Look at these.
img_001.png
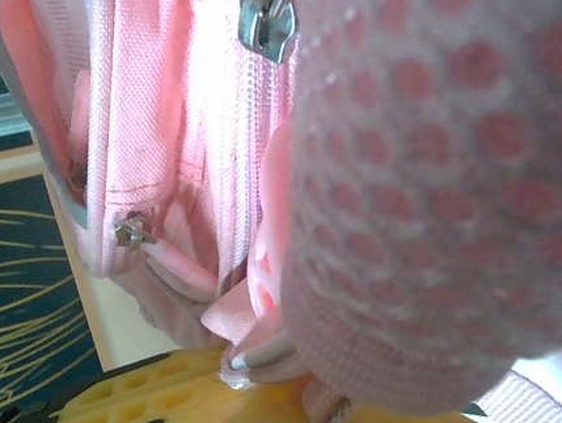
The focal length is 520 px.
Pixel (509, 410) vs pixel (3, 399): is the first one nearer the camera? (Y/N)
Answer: Y
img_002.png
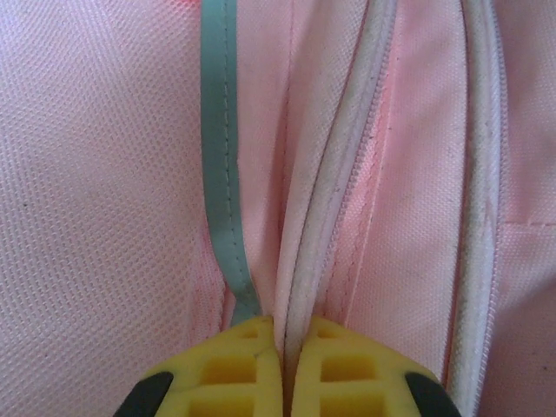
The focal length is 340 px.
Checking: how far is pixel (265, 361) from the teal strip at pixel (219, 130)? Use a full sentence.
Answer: Pixel (265, 361) and the teal strip at pixel (219, 130) sit about 6.3 centimetres from each other.
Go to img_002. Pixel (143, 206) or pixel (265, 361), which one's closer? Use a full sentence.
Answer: The nearer to the camera, of pixel (265, 361) and pixel (143, 206), is pixel (265, 361).
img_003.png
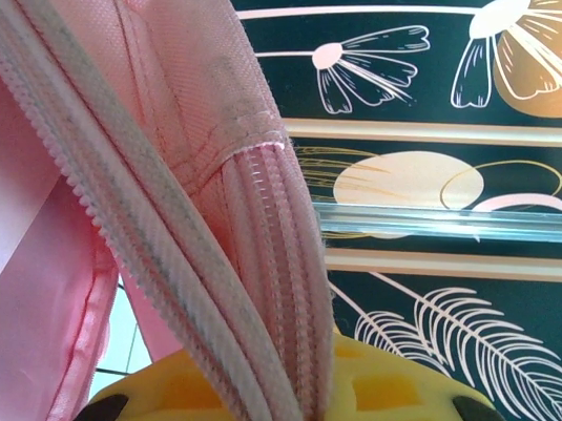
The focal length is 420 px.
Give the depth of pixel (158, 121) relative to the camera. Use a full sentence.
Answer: Seen from the camera, pixel (158, 121) lies at a depth of 9.3 centimetres.
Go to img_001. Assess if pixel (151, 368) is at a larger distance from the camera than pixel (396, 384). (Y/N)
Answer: Y
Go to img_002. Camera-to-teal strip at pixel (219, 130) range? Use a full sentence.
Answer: The teal strip at pixel (219, 130) sits 9.9 centimetres from the camera.
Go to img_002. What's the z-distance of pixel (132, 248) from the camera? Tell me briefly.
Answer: Judging by eye, pixel (132, 248) is 10.1 centimetres from the camera.
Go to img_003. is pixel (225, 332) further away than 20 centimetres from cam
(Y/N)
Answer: N
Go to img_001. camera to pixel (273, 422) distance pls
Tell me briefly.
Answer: Pixel (273, 422) sits 7.2 centimetres from the camera.
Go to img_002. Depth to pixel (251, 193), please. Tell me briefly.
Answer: Pixel (251, 193) is at a depth of 9.8 centimetres.
